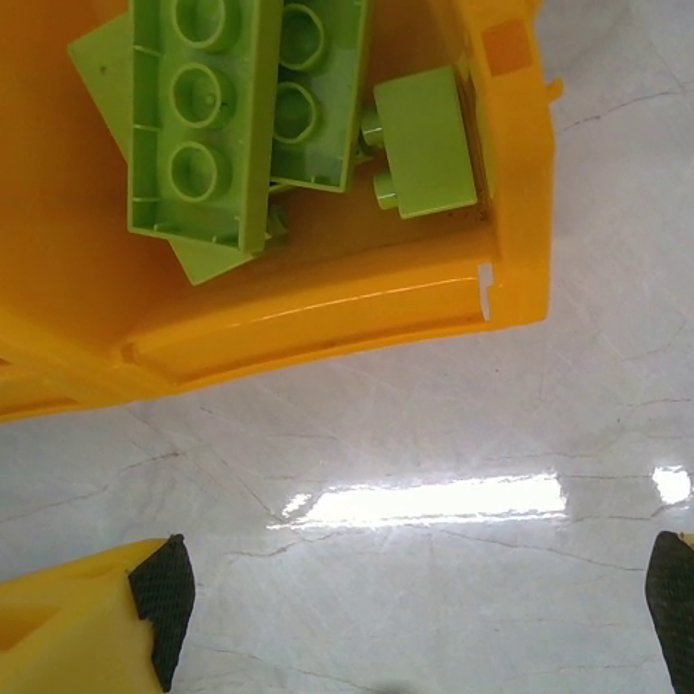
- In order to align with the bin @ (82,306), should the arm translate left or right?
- left
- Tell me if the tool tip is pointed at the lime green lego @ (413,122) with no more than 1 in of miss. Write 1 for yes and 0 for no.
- 0
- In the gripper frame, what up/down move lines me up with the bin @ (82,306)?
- 21 mm up
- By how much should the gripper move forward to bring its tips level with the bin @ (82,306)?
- approx. 60 mm
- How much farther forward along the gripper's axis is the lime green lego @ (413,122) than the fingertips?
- approx. 76 mm
